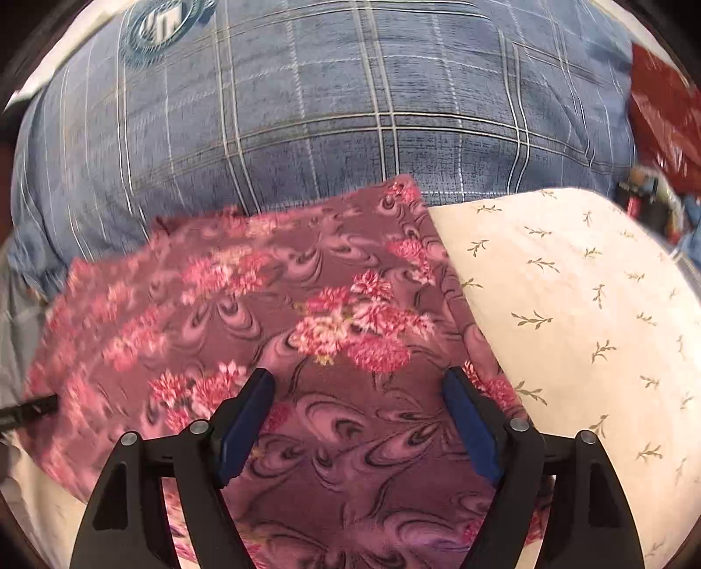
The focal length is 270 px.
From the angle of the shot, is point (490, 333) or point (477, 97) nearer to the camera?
point (490, 333)

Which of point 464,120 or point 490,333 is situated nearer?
point 490,333

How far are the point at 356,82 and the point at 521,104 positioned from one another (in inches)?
7.92

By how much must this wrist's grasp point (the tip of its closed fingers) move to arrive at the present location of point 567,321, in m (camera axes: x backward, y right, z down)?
(-0.035, 0.169, -0.017)

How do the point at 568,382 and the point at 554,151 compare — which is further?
the point at 554,151

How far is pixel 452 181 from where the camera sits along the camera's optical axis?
0.263 meters

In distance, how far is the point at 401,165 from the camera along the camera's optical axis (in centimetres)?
25.2

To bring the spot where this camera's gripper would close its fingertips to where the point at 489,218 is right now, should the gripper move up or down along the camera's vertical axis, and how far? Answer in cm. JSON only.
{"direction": "up", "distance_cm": 11.9}

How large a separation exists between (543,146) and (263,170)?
13.39 inches

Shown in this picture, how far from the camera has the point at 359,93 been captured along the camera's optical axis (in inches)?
8.31

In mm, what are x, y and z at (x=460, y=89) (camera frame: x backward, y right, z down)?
(-208, 115, -224)

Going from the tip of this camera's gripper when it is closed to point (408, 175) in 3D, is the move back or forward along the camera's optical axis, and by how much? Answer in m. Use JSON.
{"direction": "forward", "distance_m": 0.128}

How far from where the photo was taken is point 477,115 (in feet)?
0.730

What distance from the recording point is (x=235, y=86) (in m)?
0.194

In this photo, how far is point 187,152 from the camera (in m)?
0.220

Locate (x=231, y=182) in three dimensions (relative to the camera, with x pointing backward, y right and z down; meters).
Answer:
(-0.245, -0.131, -0.122)

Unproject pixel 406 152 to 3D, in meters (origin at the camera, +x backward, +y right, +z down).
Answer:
(-0.245, 0.054, -0.150)

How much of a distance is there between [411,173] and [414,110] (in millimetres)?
72

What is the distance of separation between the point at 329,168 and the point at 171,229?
0.648ft

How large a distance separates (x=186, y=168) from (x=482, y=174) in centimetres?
33.2

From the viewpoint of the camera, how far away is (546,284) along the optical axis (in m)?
0.188

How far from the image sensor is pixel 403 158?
248mm

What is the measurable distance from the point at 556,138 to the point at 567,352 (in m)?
0.287

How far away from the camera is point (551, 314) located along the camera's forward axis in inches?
6.70

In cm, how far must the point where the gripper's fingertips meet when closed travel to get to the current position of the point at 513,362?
11.0
